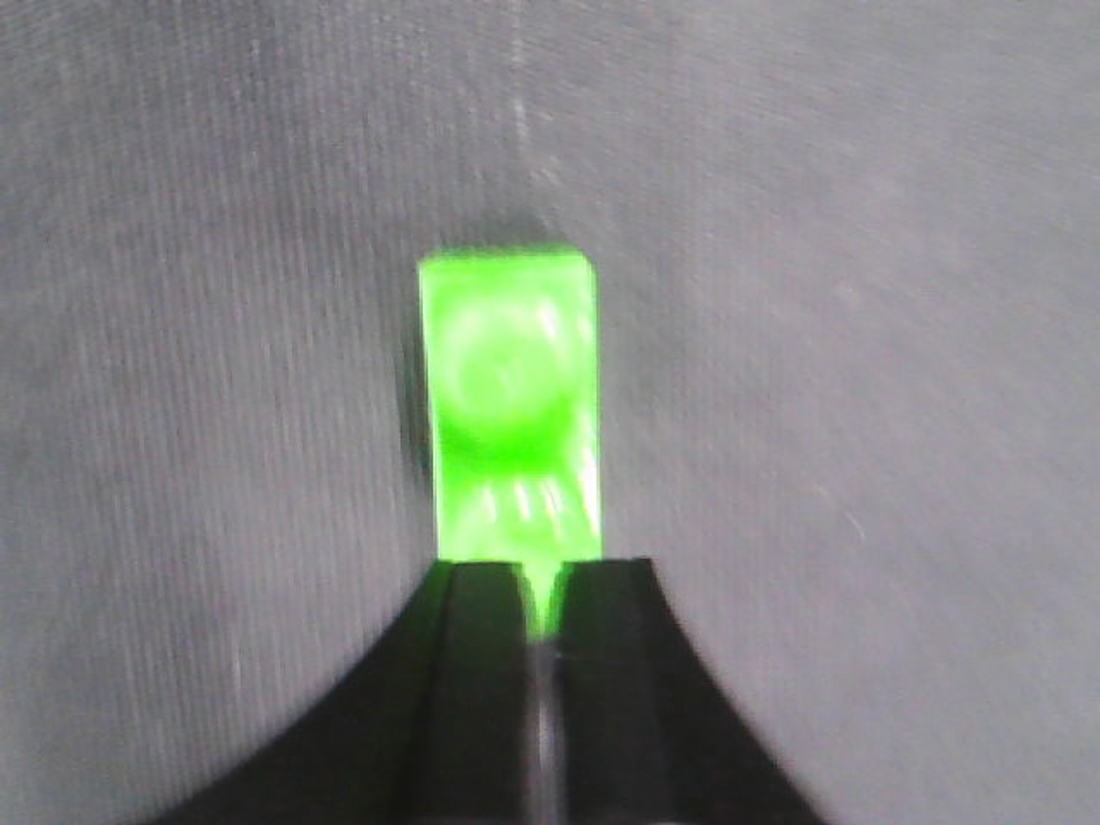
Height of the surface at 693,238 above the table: 0.0 cm.
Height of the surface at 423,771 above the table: 11.9 cm.
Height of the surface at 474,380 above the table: 3.2 cm.
